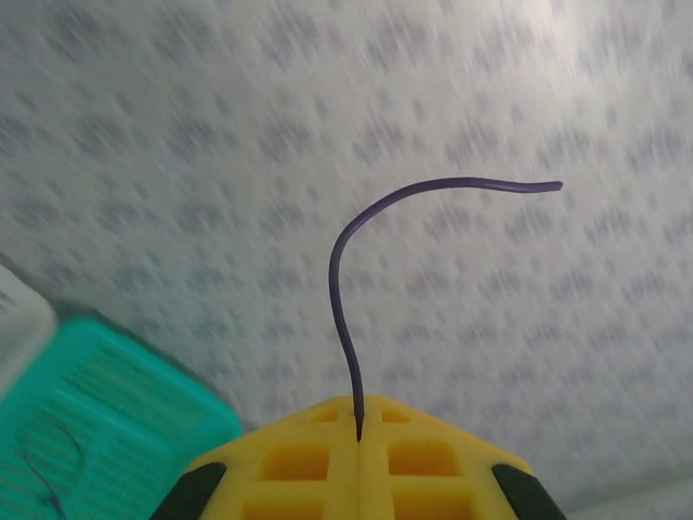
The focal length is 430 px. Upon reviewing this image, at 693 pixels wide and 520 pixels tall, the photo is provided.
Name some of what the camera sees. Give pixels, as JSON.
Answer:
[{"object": "dark purple cable", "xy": [337, 249]}]

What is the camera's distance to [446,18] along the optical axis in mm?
331

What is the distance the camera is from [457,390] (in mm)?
628

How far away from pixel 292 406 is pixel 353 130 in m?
0.447

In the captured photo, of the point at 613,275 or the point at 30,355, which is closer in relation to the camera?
the point at 30,355

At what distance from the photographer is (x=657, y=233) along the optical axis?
17.91 inches

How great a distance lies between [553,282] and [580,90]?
22.3 cm

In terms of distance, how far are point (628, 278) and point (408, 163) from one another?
307 mm

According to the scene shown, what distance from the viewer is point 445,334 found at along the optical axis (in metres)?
0.553

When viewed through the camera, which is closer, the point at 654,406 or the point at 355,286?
the point at 355,286

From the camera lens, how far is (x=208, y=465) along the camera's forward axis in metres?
0.063

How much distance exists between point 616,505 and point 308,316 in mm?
729

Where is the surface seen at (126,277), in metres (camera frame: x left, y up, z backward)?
(0.266, -0.020, -0.497)

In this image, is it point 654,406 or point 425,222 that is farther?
point 654,406

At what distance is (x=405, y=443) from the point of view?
71 millimetres

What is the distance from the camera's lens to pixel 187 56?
13.76 inches

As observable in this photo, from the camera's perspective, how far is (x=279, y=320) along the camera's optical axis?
1.767ft

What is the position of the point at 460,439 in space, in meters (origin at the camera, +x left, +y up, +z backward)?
(-0.018, -0.030, -0.071)
